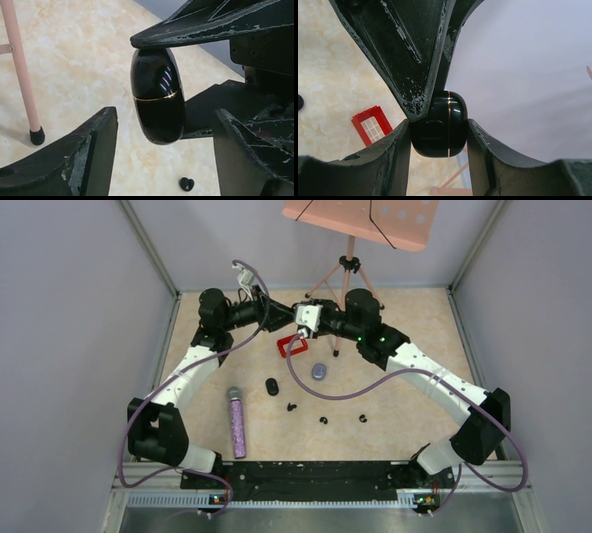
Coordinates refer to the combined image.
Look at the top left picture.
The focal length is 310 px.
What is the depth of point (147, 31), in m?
0.156
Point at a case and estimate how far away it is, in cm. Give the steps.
Location: (158, 94)
Edge pixels: (149, 50), (167, 144)
Span in the image = √((167 - 149)² + (144 - 50)²) = 96 px
Real span ≈ 4.5 cm
Depth = focal length × real span / span in the image = 310 × 4.5 / 96 = 14.5 cm
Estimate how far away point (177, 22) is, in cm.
16.1
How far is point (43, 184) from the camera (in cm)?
6.2
